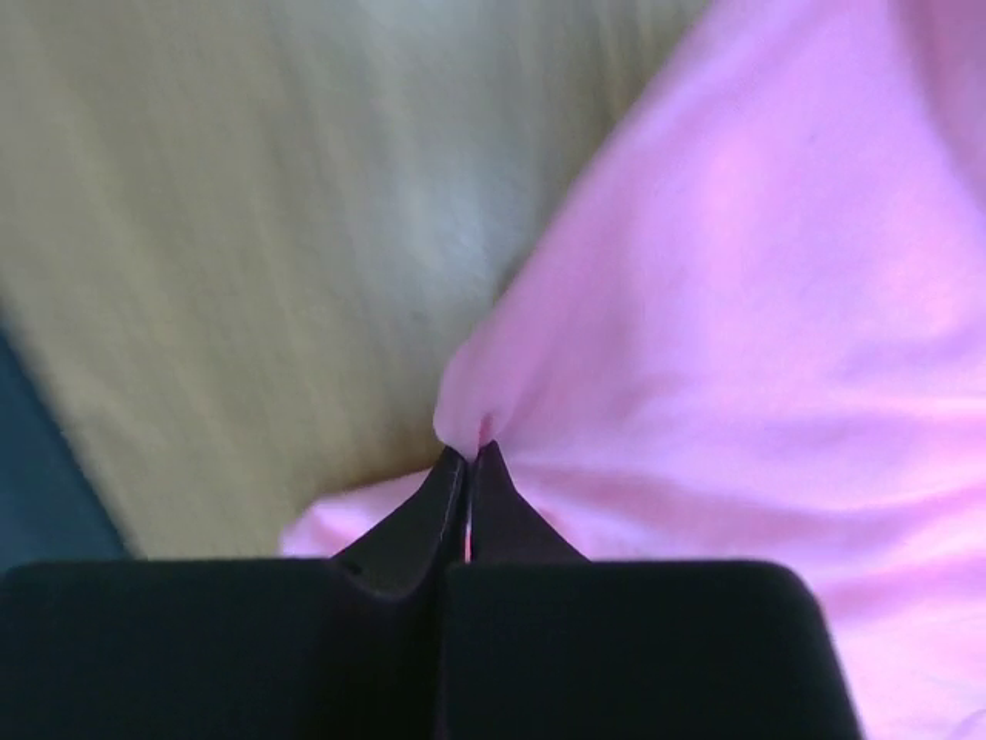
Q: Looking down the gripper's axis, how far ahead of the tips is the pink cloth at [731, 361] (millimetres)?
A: 16 mm
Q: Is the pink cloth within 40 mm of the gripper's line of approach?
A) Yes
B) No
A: B
